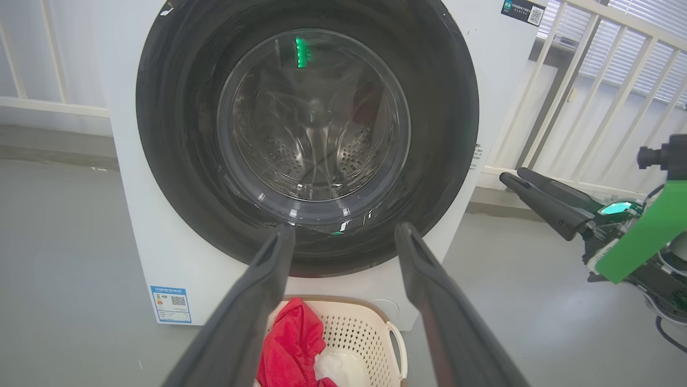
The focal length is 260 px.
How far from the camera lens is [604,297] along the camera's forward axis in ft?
2.903

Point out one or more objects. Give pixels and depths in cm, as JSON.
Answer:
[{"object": "white railing", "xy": [563, 107], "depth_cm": 137.6}]

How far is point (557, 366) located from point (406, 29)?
32.56 inches

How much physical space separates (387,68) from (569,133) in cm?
159.6

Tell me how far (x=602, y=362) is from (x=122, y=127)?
1.155 meters

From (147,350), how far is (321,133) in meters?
0.551

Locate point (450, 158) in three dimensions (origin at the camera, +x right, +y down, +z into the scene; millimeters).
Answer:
(162, -41, 392)

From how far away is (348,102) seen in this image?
0.393 meters

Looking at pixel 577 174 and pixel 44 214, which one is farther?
pixel 577 174

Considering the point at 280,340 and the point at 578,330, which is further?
the point at 578,330

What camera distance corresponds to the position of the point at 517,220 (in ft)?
4.402

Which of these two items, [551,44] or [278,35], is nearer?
[278,35]

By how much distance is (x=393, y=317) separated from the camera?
1.920ft

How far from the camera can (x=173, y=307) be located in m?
0.523

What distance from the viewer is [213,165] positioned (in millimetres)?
391

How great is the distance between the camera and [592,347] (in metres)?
0.677

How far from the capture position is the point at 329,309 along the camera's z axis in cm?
53.6

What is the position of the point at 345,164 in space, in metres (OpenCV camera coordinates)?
(0.007, -0.036, 0.449)
